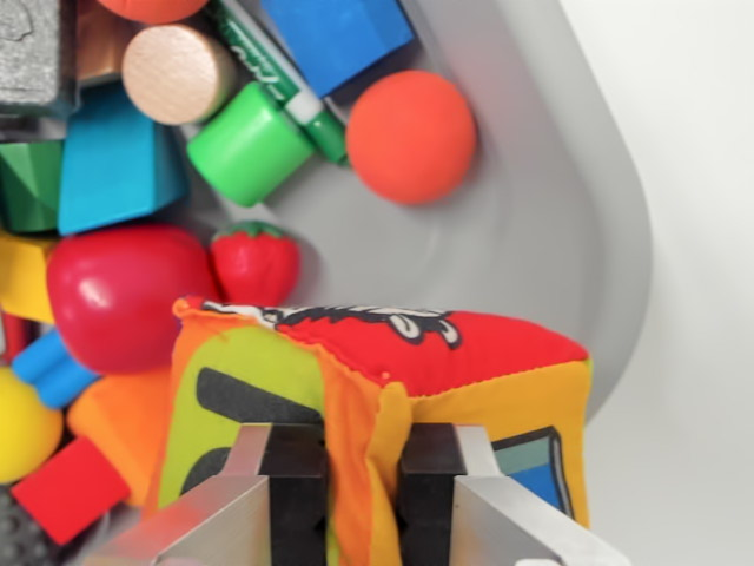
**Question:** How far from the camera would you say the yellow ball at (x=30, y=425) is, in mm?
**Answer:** 313

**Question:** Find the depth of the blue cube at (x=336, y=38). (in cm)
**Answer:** 25.6

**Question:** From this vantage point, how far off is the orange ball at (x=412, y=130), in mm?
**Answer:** 259

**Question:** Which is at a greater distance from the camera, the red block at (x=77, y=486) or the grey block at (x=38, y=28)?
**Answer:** red block

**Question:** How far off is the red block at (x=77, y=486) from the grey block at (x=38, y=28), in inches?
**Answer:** 9.0

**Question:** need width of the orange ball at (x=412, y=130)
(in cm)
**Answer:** 5.9

